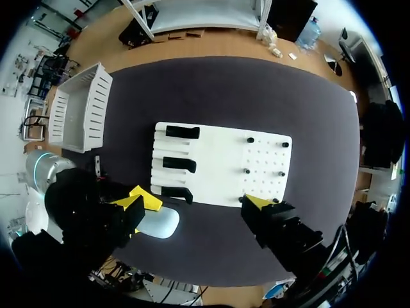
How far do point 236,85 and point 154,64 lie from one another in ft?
0.715

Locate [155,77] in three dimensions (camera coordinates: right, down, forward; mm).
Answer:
(-104, -181, 293)

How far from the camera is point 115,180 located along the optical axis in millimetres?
313

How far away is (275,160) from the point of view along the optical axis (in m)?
0.247

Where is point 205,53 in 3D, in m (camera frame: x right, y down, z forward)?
(0.081, -0.877, 1.011)

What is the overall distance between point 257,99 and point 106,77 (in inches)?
16.02

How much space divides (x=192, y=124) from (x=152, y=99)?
12.0 cm

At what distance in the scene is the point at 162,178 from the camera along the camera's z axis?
0.283 m

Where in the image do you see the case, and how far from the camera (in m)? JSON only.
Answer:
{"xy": [159, 224], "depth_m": 0.123}

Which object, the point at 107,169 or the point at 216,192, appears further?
the point at 107,169

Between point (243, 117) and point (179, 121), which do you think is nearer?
point (243, 117)

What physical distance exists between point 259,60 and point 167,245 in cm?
53.5

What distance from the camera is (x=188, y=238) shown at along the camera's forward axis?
0.283m

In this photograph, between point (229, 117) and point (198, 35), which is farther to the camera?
point (198, 35)

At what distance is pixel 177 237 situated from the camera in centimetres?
28.8

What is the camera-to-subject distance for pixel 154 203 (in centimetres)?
14.8

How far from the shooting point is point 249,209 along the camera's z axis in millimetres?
88

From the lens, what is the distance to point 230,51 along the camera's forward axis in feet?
3.198
